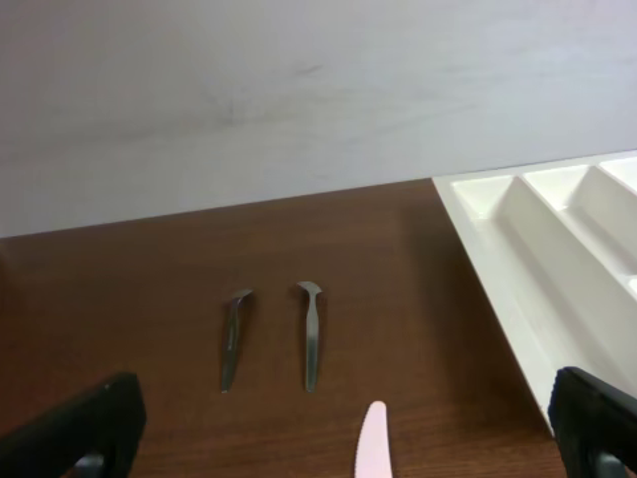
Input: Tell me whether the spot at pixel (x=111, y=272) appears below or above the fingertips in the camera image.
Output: Above
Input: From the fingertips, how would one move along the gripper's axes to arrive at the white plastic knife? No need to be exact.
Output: 0.01 meters to the right; 0.16 meters down; 0.11 meters forward
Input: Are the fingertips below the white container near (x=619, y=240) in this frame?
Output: Yes
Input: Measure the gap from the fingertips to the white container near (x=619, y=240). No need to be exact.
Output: Around 0.41 meters
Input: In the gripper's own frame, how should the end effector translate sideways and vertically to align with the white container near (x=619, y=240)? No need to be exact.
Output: 0.26 meters to the right; 0.11 meters down
